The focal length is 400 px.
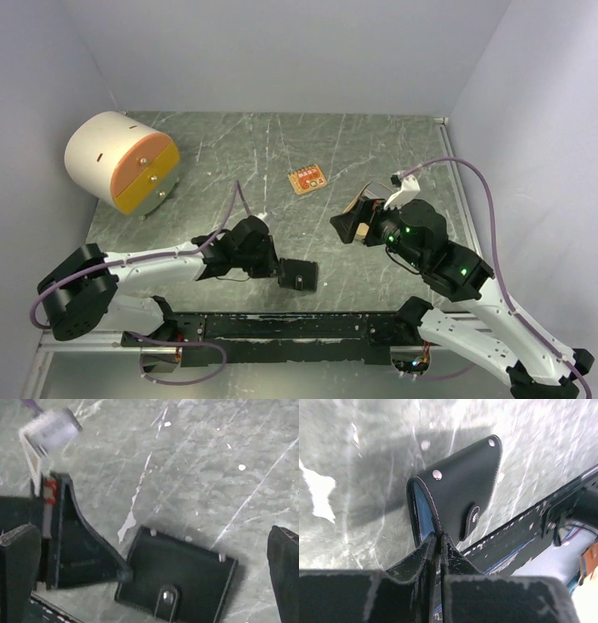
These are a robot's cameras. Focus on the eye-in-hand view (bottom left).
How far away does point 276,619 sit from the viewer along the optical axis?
366mm

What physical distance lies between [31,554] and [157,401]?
0.377 meters

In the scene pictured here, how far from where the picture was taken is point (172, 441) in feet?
1.513

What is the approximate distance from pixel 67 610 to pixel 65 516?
19.0cm

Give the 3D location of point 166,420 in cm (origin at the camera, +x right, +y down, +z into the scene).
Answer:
(2.1, -11.0, 47.1)

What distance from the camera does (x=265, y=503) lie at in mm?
391

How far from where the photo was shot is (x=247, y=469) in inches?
16.03

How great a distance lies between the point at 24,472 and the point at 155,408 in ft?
0.741

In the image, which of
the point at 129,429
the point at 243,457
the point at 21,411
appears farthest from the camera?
the point at 21,411

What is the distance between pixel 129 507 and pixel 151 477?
4.5cm

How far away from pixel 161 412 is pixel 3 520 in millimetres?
238

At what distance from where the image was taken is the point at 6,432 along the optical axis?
62.3cm

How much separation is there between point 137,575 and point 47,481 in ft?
0.443

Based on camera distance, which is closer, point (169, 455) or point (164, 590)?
point (164, 590)

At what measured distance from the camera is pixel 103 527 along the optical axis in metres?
0.490

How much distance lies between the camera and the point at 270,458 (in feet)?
1.300

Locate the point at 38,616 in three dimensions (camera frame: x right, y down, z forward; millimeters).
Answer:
(-139, 132, 513)

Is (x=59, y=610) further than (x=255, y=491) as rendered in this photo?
Yes

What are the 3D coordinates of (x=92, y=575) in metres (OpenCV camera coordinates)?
(-0.053, 0.059, 0.377)

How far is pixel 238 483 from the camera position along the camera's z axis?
0.410 metres

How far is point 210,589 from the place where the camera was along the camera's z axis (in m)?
0.379

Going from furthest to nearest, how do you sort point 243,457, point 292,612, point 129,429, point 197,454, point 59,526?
point 129,429 → point 197,454 → point 243,457 → point 59,526 → point 292,612

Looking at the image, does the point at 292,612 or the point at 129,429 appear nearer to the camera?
the point at 292,612
